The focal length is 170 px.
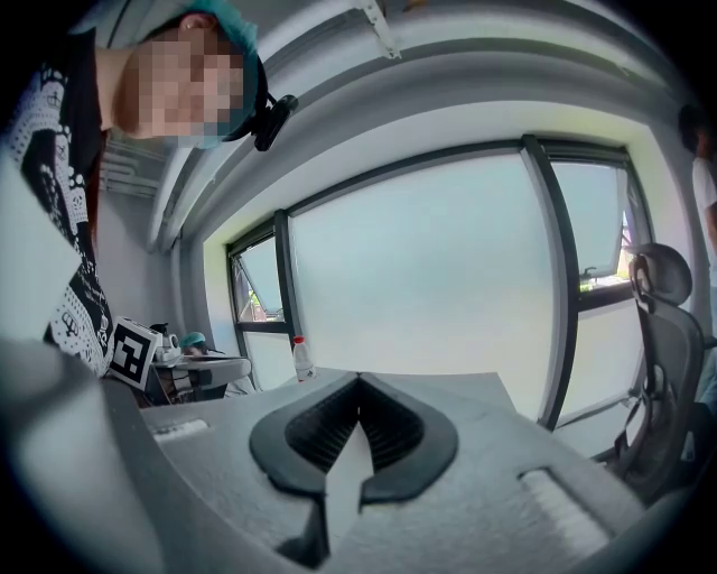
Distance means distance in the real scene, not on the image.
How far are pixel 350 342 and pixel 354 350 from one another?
0.060 m

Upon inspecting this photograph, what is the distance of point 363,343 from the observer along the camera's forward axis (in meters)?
1.046

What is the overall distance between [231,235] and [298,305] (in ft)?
3.303

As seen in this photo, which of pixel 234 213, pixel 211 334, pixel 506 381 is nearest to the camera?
pixel 506 381

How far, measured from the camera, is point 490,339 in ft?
2.468

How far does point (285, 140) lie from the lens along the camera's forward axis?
748 mm

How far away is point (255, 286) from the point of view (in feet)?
5.243

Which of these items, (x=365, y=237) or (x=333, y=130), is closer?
(x=333, y=130)

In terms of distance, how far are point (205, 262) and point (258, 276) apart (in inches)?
21.90

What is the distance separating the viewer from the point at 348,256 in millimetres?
1051

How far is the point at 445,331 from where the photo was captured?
84.9 cm

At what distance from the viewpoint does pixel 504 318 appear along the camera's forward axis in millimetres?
720

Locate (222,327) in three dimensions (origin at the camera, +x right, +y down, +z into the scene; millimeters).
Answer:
(-1403, 421, 1398)

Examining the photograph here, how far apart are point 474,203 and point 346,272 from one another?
83.9 cm

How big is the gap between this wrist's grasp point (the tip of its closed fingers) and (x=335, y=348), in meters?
1.107

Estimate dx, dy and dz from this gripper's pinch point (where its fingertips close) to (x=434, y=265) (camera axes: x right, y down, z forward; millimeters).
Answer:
(393, -165, 751)

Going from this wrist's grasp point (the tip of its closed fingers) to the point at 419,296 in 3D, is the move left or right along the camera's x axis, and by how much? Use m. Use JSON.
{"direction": "right", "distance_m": 0.323}

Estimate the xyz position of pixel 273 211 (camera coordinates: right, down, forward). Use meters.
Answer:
(-0.664, -0.567, 1.138)

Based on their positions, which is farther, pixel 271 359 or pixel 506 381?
pixel 271 359

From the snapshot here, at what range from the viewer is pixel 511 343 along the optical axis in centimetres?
70.4

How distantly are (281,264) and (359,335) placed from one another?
0.741 m

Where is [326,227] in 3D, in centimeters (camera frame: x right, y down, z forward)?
(-24.0, -40.4, 110.7)

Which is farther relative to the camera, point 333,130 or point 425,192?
point 425,192

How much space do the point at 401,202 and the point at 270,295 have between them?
1.398 meters

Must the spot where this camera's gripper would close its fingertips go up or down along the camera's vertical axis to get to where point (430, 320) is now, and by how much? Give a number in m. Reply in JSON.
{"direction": "down", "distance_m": 0.132}

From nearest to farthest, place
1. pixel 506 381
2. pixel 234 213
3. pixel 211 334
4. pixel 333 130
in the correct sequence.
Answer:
pixel 333 130, pixel 506 381, pixel 234 213, pixel 211 334

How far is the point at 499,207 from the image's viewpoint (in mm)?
698
